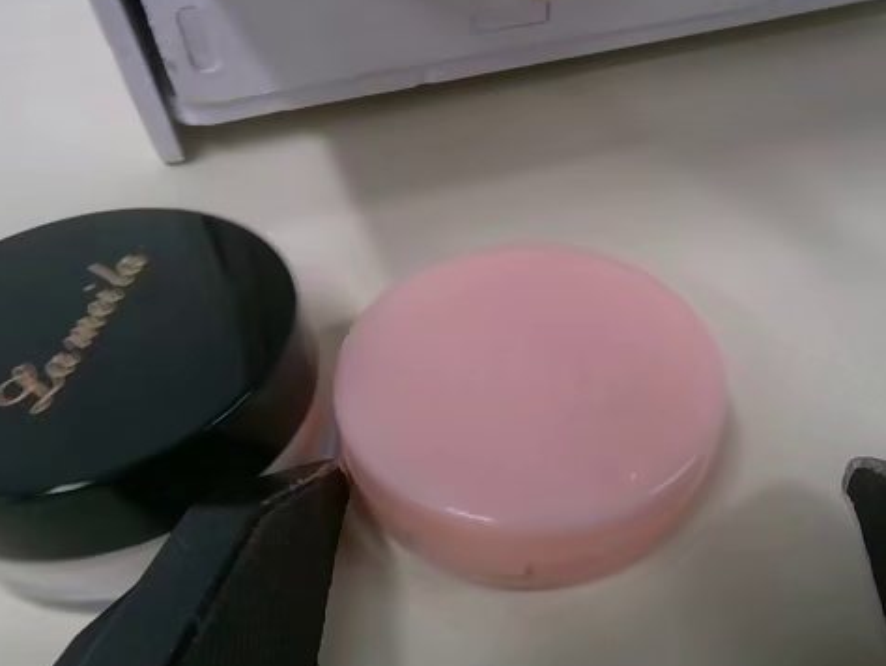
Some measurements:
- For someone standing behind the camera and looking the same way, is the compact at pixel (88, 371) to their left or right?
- left
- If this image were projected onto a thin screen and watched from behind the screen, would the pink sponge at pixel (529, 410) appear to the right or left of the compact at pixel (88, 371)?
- left
